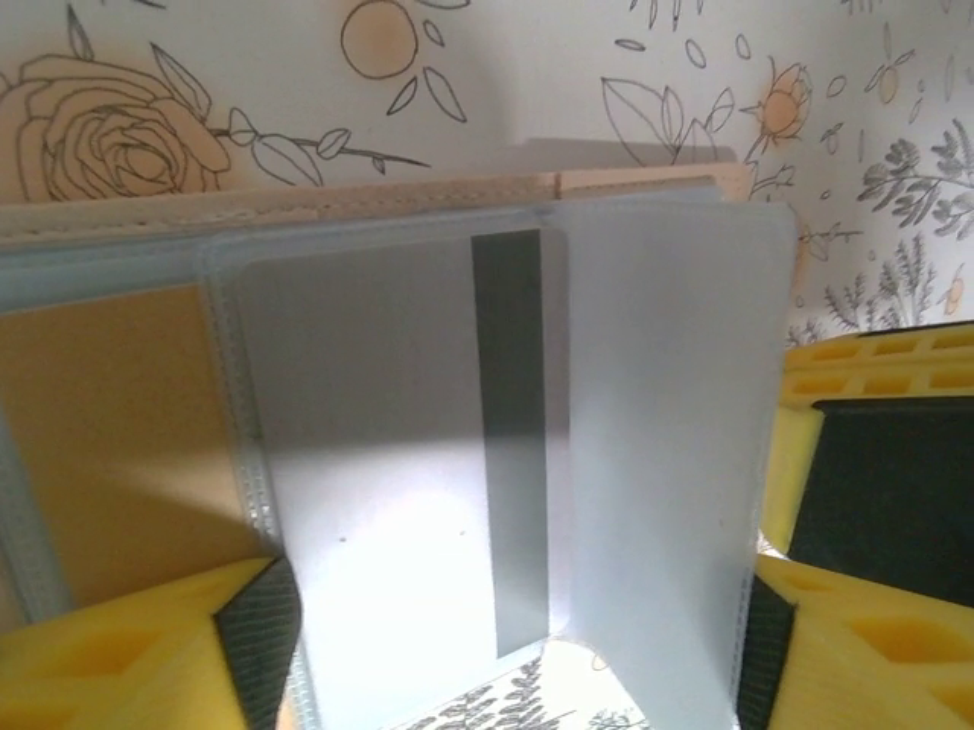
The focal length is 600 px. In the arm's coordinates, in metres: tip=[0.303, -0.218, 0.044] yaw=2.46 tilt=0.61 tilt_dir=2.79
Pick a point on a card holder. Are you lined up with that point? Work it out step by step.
Card holder: pixel (492, 418)
Where the gripper would land, going straight down: (442, 527)
Offset right in the picture ≈ 0.010 m
Offset up in the picture ≈ 0.019 m
Picture right, in the arm's axes = (cos(yaw), sin(yaw)) = (cos(2.46), sin(2.46)) = (-0.777, 0.630)
Picture up, in the arm's axes = (-sin(yaw), cos(yaw)) = (-0.630, -0.777)
Move = offset right × picture right + offset up × picture up = 0.010 × (-0.777, 0.630) + 0.019 × (-0.630, -0.777) = (-0.020, -0.008) m
Target = tip + move = (0.303, -0.218) + (-0.020, -0.008) = (0.283, -0.226) m
Length of the move = √((-0.020)² + (-0.008)²) = 0.022 m
Lined up (within 0.02 m)? 0.022 ≥ 0.02, so no
